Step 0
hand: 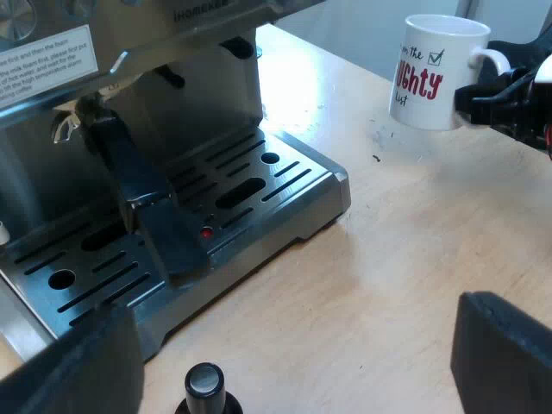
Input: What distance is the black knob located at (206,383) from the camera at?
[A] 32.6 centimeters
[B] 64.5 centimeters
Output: A
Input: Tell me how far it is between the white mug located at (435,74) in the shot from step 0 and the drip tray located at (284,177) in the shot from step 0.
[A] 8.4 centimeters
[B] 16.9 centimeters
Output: B
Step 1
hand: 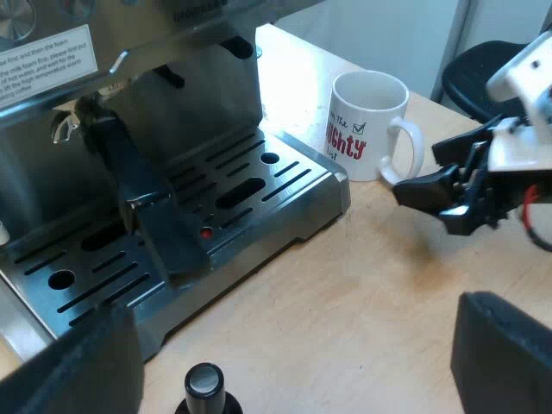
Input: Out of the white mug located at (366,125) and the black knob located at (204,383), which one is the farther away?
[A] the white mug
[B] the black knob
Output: A
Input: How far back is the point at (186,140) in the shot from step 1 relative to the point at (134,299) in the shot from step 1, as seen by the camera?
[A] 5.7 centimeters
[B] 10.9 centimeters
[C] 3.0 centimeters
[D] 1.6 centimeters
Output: B
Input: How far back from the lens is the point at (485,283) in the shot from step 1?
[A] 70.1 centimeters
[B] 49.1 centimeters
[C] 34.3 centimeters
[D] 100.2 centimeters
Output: B
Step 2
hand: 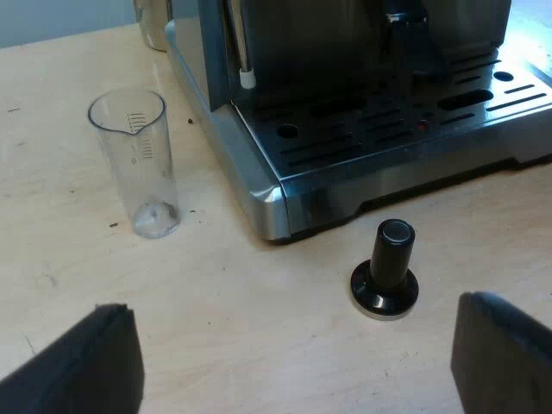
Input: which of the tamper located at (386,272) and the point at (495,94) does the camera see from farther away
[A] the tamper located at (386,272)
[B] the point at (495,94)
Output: B
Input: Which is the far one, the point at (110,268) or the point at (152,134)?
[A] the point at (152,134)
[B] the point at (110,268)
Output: B
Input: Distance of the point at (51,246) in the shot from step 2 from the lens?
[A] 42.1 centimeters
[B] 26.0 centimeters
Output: A
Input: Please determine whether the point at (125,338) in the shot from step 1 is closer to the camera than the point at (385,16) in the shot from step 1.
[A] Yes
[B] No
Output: A
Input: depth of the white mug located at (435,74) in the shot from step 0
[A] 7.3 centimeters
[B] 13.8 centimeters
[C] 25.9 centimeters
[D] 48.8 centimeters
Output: D
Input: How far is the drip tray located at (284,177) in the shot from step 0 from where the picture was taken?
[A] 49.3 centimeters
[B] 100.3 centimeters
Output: A
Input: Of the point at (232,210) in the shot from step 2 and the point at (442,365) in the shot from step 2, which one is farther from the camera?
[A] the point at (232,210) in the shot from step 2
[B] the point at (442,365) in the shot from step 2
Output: A
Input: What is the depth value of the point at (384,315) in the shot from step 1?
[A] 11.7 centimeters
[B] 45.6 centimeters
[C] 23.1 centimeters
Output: B
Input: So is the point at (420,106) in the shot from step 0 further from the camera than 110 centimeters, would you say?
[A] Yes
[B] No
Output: B
